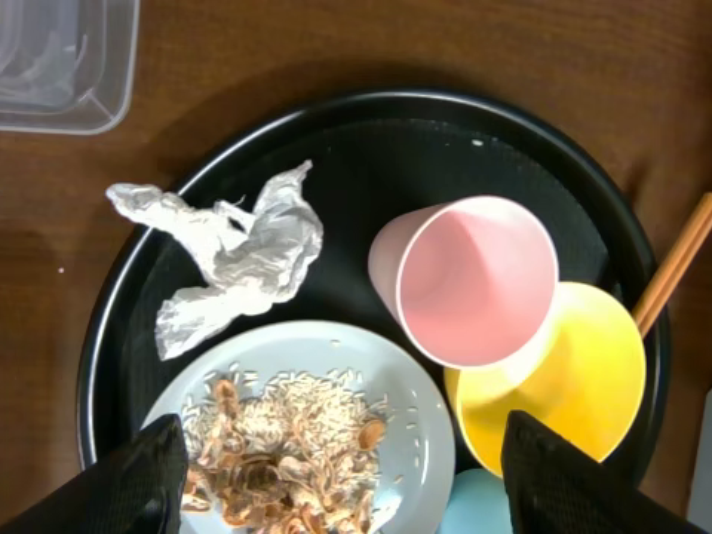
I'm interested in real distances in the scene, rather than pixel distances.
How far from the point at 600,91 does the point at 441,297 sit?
0.176 metres

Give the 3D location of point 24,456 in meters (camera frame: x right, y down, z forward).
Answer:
(-0.182, 0.104, 0.258)

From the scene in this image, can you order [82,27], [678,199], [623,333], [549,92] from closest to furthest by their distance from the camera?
[82,27] → [623,333] → [549,92] → [678,199]

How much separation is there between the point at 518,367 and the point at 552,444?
255mm

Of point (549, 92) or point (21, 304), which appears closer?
point (21, 304)

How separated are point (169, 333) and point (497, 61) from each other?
24.7 centimetres

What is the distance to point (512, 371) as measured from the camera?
0.318 metres

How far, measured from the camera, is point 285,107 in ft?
0.879

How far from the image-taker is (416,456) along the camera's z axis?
12.09 inches

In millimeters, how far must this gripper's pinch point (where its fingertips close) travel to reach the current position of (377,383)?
202

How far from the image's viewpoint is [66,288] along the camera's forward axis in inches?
9.92

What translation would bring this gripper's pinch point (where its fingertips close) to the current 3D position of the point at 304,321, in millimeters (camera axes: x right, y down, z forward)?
(-26, -4, 170)

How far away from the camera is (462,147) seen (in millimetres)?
291

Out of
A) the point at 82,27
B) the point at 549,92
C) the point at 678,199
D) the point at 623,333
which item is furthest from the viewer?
the point at 678,199

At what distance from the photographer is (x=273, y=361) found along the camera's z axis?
27.6 cm

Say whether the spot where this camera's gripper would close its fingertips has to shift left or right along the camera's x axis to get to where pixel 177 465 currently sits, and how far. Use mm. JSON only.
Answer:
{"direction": "left", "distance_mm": 31}

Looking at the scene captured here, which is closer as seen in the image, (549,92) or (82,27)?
(82,27)

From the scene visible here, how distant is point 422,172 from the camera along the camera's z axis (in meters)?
0.288

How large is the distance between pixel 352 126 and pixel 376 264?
81 mm

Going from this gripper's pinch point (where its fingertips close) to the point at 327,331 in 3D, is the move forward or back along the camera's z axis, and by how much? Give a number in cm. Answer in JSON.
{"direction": "forward", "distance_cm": 17.9}

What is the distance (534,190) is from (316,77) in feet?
0.498

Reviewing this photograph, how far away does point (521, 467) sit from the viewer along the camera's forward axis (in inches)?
3.37

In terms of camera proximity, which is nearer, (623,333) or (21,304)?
(21,304)

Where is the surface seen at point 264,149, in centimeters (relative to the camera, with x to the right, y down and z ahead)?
(-4.9, -6.3, 25.8)

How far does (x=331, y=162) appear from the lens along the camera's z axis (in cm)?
27.4

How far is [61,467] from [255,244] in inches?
6.60

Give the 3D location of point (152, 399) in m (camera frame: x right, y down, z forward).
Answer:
(-0.114, 0.074, 0.267)
